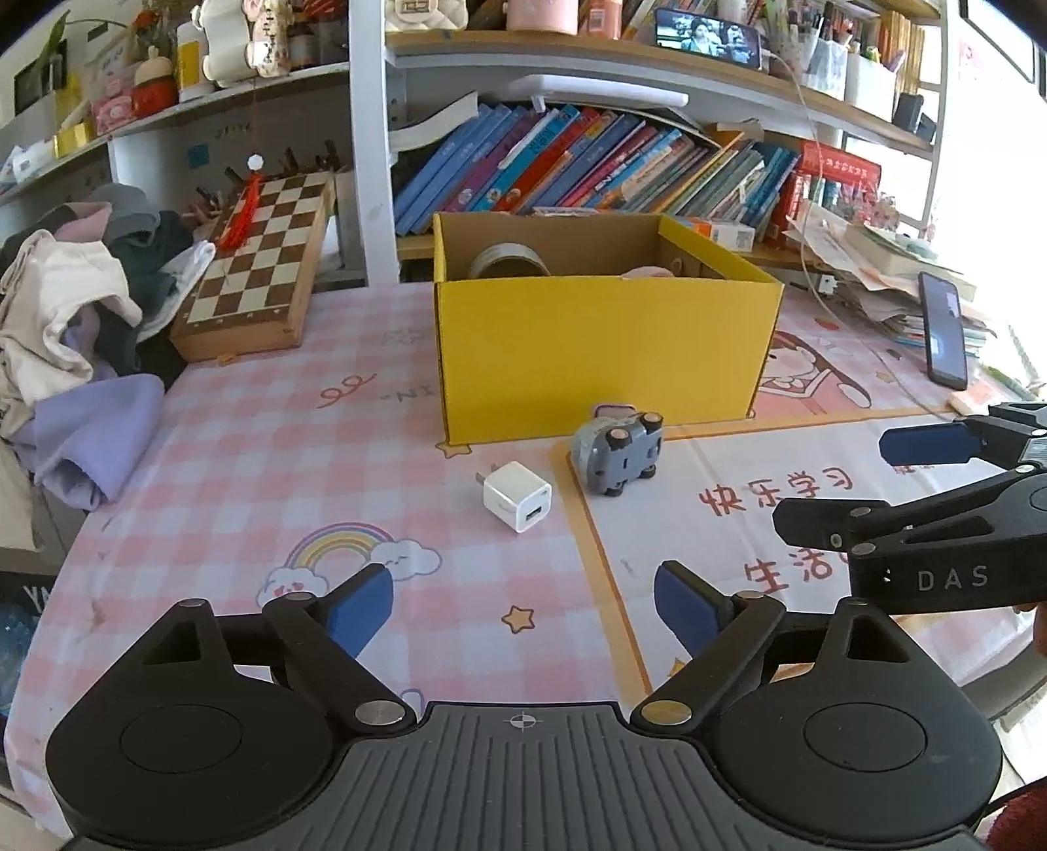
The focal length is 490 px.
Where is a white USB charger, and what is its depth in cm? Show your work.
Location: (517, 495)
Edges: (488, 473), (544, 517)
Span in pixels = √((544 − 488)² + (517 − 473)²) = 71 px
Actual span ≈ 4.1 cm
Depth = focal length × actual span ÷ span in pixels = 490 × 4.1 ÷ 71 = 28.3 cm
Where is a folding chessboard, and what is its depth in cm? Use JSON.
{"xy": [259, 262], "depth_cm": 44.5}
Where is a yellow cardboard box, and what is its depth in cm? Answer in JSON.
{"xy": [603, 347], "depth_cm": 30.4}
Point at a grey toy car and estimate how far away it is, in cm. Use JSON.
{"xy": [617, 452], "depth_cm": 28.1}
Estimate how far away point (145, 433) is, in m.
0.31
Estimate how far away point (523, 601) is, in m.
0.24
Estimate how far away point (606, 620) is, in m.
0.23
